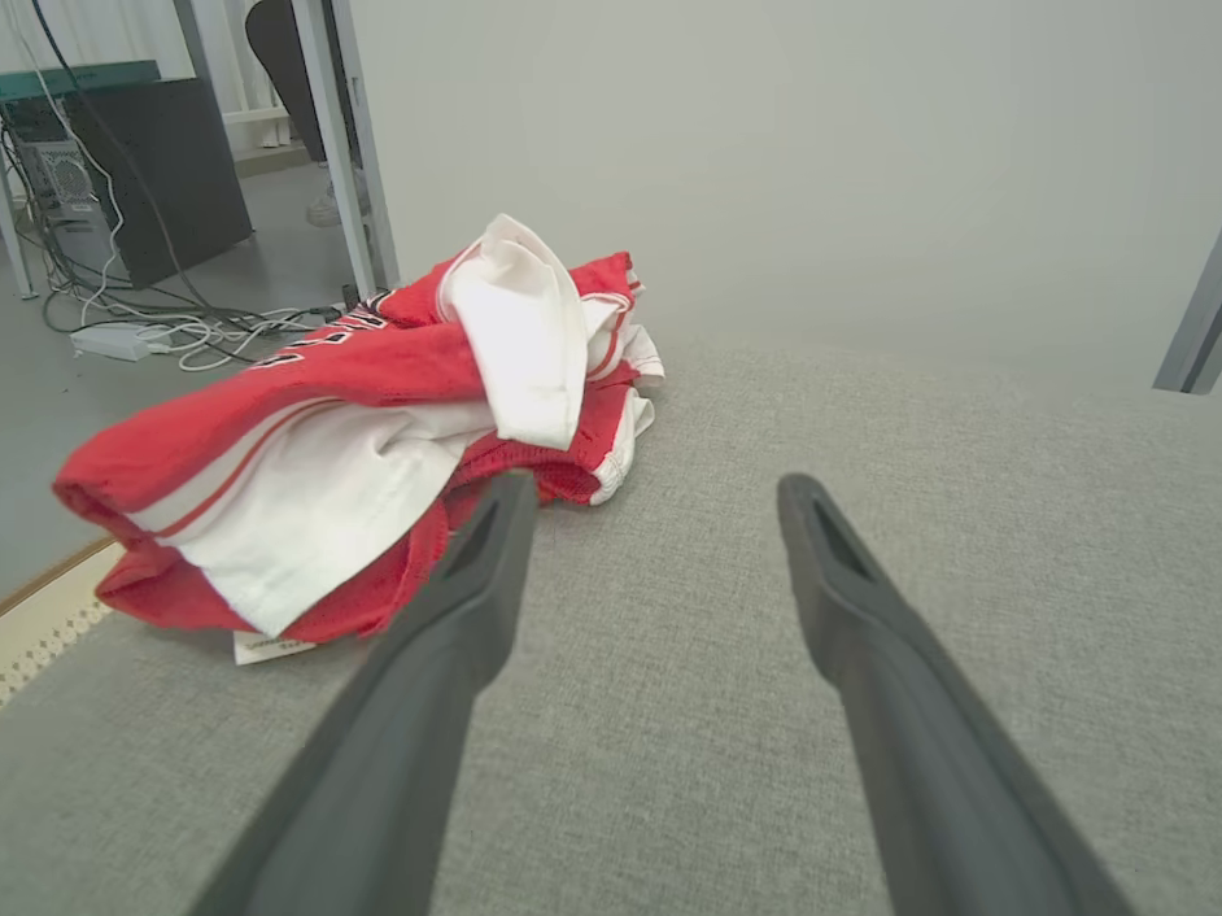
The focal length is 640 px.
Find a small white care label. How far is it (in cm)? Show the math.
Location: (260, 646)
Edges: (234, 648), (310, 648)
Span in pixels = 310 - 234 = 76 px
Real span ≈ 2.6 cm
Distance = focal length × real span / span in pixels = 640 × 2.6 / 76 = 21.9 cm
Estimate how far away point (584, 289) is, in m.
0.332
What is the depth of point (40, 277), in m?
1.592
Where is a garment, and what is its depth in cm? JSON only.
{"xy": [283, 491], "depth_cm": 21.8}
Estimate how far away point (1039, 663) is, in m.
0.215
